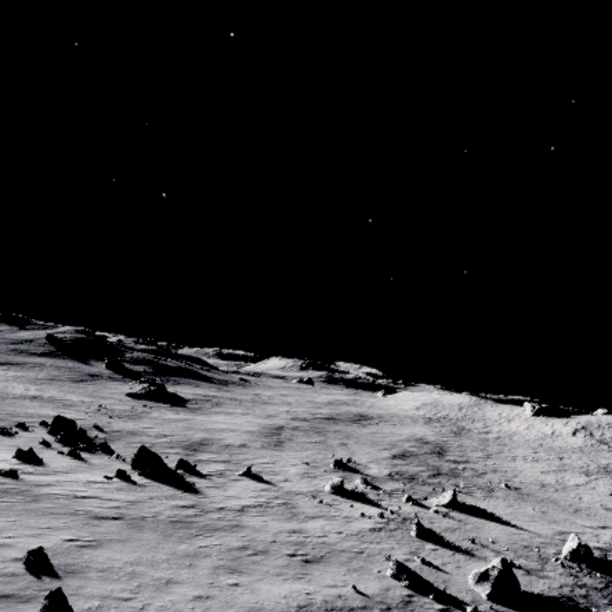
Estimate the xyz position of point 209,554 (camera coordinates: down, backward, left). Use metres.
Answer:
(7.39, -12.69, 2.84)

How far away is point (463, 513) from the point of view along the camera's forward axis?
24.4 meters

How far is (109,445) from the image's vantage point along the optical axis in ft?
94.7

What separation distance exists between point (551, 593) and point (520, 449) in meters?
45.2

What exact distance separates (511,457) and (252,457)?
3250 centimetres

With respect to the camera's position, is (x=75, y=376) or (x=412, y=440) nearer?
(x=412, y=440)

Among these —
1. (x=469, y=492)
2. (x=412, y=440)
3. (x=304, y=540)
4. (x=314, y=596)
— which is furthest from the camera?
(x=412, y=440)

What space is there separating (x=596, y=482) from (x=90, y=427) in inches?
1774

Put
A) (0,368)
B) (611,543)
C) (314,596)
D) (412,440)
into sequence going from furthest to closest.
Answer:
1. (0,368)
2. (412,440)
3. (611,543)
4. (314,596)

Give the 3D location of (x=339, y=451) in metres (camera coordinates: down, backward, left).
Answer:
(13.62, -40.09, -3.02)

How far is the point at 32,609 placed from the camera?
7.83 m

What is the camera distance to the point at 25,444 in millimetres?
25223

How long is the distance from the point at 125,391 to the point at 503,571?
61.6m

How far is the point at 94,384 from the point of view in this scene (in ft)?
224

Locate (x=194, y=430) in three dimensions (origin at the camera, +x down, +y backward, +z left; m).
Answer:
(11.78, -40.35, 10.35)

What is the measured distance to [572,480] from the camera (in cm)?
4099

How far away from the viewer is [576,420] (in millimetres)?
73840

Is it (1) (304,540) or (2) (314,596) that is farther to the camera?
(1) (304,540)

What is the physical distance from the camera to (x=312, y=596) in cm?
1133

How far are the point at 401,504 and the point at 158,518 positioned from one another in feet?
46.8

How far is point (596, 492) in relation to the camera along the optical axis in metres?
37.2

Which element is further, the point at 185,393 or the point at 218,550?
the point at 185,393

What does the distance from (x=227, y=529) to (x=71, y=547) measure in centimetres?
564
